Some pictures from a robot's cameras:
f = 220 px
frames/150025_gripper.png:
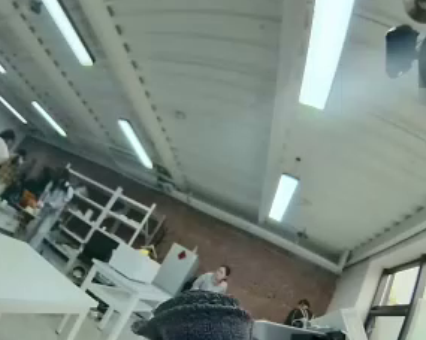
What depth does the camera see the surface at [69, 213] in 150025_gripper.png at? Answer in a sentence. It's 5.28 metres away.
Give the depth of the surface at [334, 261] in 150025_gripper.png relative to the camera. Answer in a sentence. The camera is 4.19 metres from the surface at [334, 261] in 150025_gripper.png.
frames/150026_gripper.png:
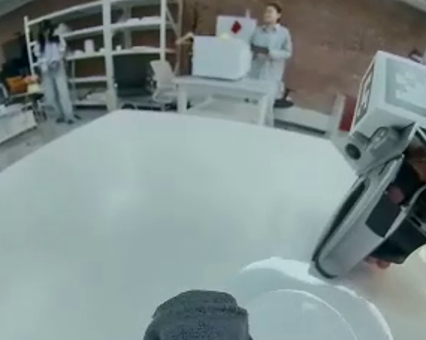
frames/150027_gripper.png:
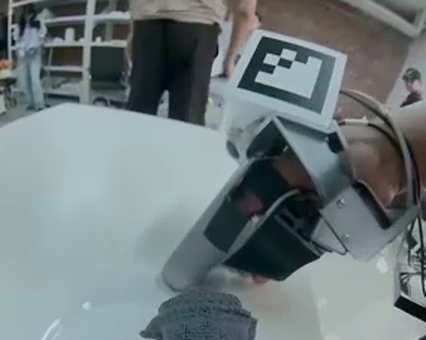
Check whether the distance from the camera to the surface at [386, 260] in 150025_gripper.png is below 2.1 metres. no
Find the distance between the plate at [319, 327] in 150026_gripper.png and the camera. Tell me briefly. Estimated at 0.14 metres.
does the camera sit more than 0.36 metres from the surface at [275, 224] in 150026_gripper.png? no
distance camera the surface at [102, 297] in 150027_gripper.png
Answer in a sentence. It's roughly 0.15 metres from the lens.
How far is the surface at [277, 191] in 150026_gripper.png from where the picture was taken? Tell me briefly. Depth: 0.33 metres.
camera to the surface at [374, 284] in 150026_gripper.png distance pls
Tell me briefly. Estimated at 0.18 metres.
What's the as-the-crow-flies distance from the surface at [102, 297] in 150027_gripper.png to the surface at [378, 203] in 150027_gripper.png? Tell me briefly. 0.22 metres or so.
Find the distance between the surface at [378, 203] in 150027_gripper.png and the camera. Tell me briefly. About 0.13 metres.
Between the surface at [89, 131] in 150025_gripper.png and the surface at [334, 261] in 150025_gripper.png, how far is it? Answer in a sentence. The distance is about 6.68 metres.
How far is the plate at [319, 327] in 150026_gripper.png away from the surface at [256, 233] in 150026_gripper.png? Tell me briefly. roughly 0.12 metres
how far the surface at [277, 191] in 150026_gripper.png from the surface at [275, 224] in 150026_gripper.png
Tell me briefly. Best guess: 0.08 metres.
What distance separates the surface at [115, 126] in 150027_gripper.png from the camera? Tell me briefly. 0.52 metres or so.
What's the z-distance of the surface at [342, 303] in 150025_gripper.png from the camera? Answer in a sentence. Its depth is about 3.31 metres.
